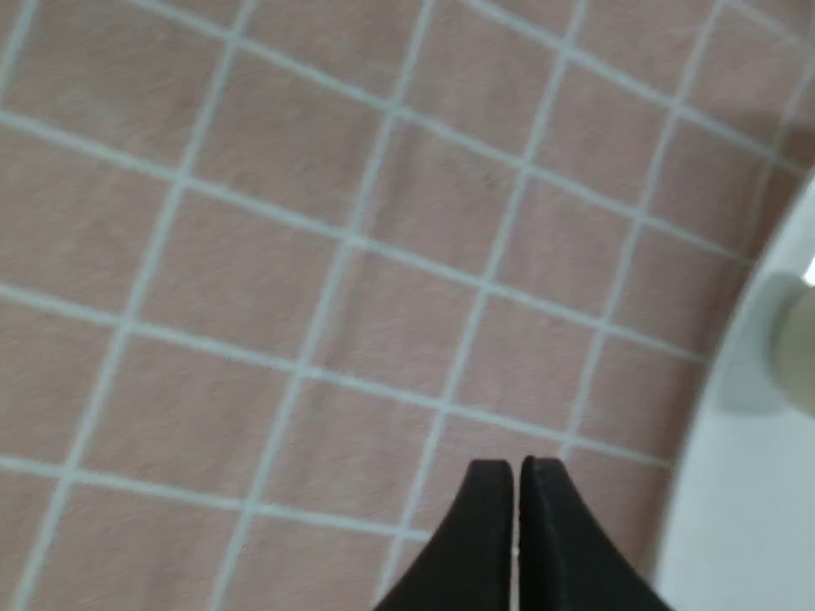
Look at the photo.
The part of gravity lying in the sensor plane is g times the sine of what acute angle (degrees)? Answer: 19
